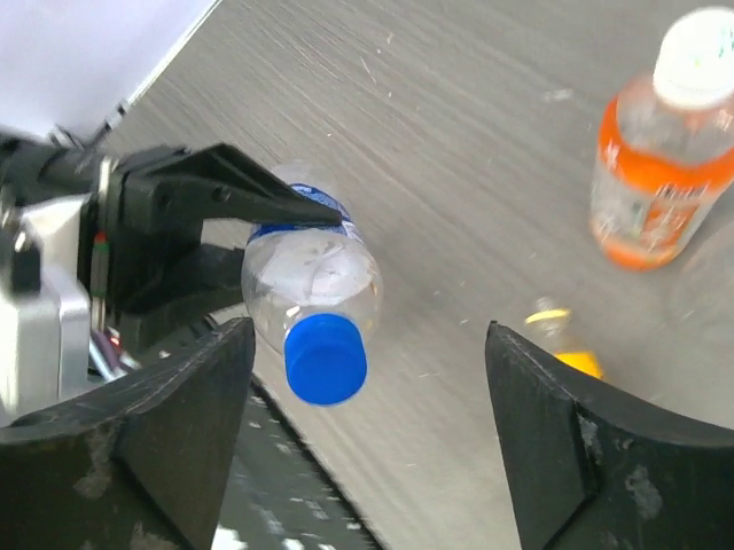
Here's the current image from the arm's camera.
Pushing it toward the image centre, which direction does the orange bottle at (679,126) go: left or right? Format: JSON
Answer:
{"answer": "left"}
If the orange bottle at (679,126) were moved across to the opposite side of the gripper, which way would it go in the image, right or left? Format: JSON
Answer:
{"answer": "left"}
